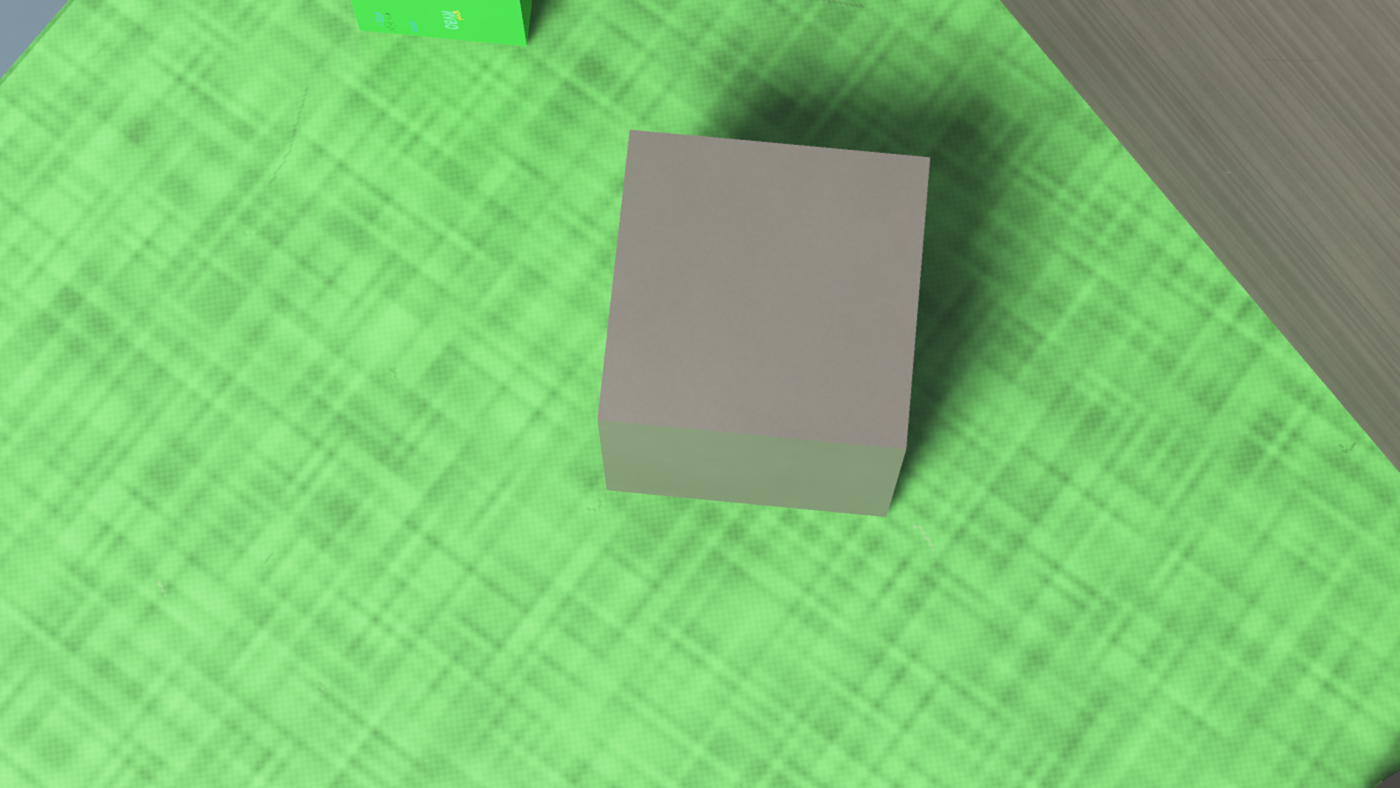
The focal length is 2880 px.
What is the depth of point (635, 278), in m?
0.554
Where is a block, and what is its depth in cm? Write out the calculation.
Location: (762, 323)
Edges: (610, 309), (914, 337)
Apparent span = sqrt((914 - 610)^2 + (337 - 309)^2) = 305 px
Actual span: about 5.8 cm
Depth = focal length * actual span / apparent span = 2880 * 5.8 / 305 = 54.8 cm
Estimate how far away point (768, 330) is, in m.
0.551
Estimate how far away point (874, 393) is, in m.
0.548
